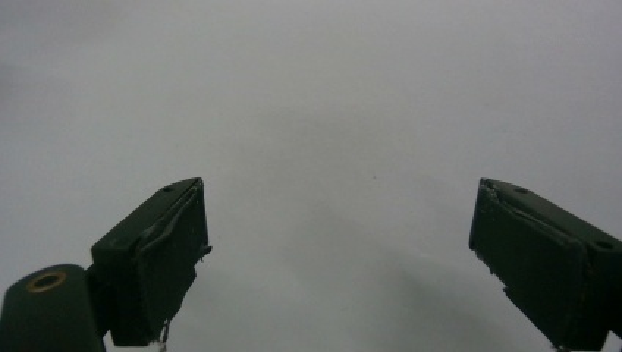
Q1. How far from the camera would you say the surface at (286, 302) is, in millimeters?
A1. Around 121 mm

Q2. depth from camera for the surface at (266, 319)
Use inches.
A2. Around 4.7 in

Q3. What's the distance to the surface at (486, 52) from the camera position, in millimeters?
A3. Around 198 mm

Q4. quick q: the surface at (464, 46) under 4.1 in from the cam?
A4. Nope

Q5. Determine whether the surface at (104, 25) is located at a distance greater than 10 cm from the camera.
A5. Yep

